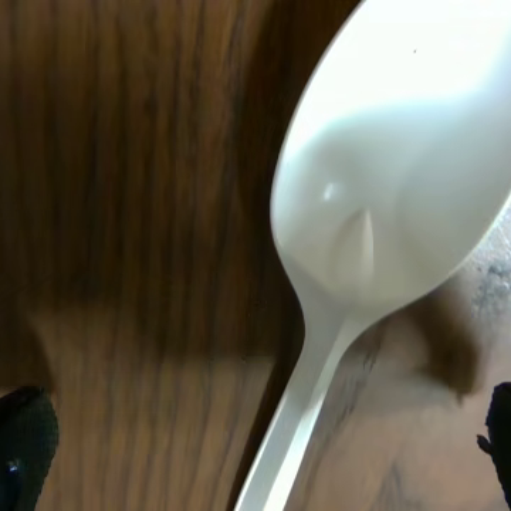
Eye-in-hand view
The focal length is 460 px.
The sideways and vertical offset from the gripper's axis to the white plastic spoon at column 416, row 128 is three centimetres to the right and six centimetres up.
